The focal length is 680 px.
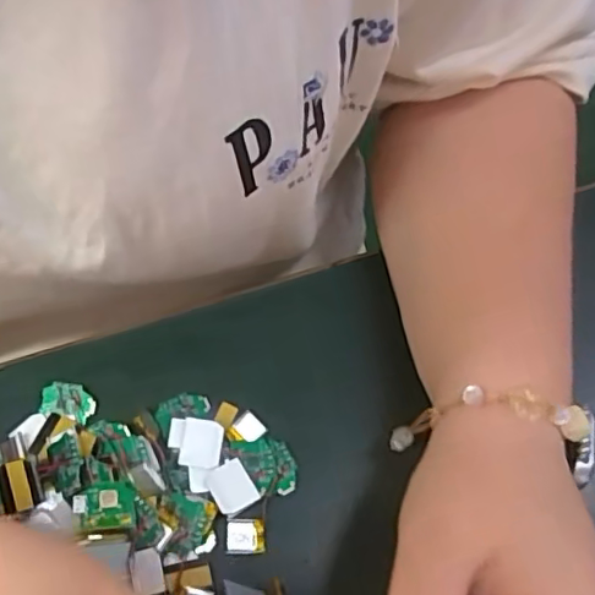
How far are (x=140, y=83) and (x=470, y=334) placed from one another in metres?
0.149

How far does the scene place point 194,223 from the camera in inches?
10.09

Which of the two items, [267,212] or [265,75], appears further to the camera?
[267,212]

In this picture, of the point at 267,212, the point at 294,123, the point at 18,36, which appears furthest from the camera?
the point at 267,212

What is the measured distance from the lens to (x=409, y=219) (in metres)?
0.315

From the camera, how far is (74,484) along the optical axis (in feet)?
0.924

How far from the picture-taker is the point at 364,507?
1.028 ft

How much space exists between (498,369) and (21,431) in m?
0.211

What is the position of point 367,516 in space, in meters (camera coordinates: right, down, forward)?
(0.032, 0.101, 0.312)

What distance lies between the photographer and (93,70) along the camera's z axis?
0.202m

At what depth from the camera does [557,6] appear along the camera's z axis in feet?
0.992

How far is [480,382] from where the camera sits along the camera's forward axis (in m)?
0.255

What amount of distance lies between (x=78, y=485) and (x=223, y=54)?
0.600ft

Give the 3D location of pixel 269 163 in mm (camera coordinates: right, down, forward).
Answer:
(-11, -49, 256)

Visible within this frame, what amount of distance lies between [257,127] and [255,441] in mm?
145

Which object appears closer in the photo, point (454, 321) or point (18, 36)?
point (18, 36)

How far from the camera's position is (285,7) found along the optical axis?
21.8 cm

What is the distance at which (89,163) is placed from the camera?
22.1cm

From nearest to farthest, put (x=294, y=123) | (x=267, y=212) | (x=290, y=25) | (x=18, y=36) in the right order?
(x=18, y=36)
(x=290, y=25)
(x=294, y=123)
(x=267, y=212)

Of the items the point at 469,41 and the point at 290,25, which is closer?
the point at 290,25

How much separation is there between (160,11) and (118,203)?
6.6 cm

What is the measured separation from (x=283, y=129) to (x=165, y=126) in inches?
1.89

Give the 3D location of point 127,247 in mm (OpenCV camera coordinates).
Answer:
(-63, -18, 251)
